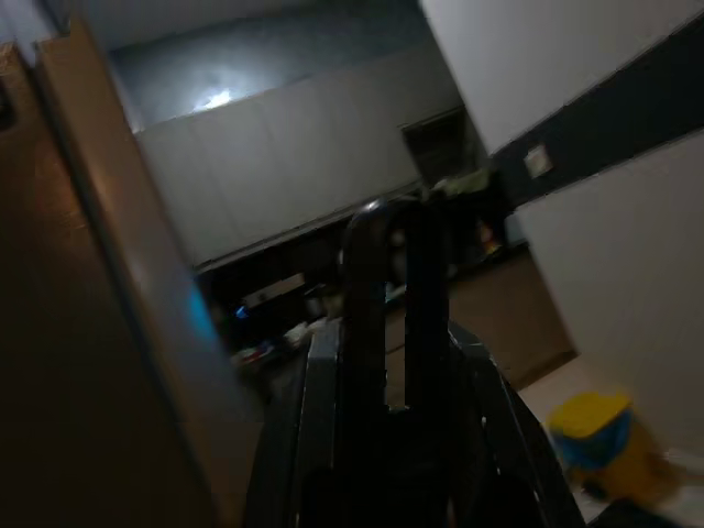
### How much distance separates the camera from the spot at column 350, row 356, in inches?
3.1in.

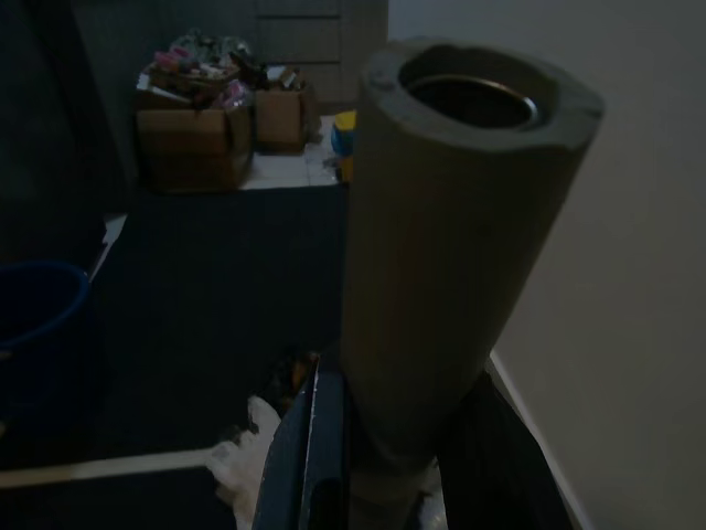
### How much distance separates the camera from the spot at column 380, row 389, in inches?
2.7in.

